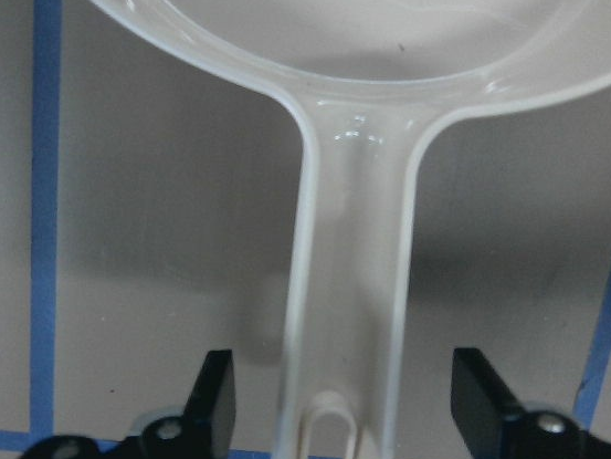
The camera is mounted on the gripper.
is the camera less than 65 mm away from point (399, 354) No
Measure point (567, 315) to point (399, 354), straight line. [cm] About 11.6 cm
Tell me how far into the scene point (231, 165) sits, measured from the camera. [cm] About 20.1 cm
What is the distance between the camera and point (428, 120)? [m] About 0.147 m
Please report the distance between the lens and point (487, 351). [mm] About 222 mm
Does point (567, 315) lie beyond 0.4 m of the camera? No
